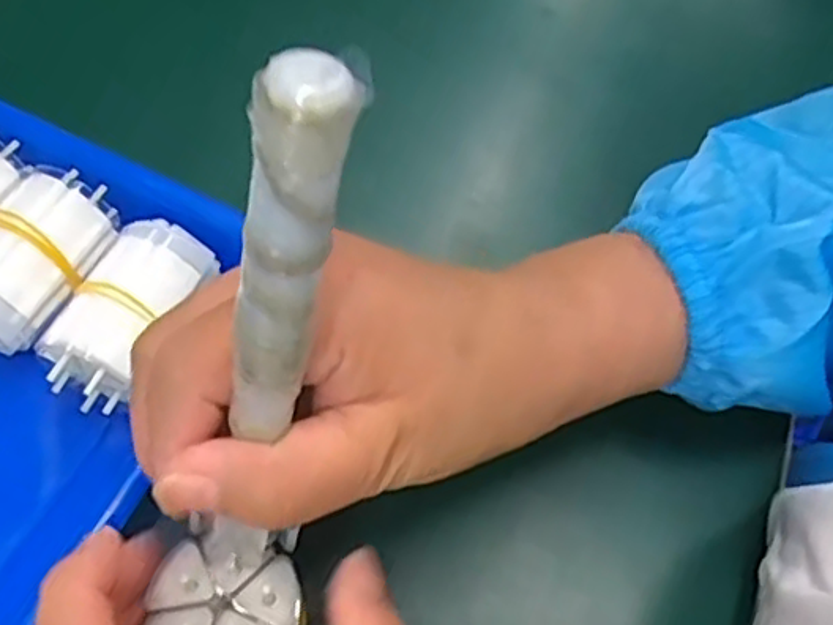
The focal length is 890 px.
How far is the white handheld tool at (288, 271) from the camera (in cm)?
19.6
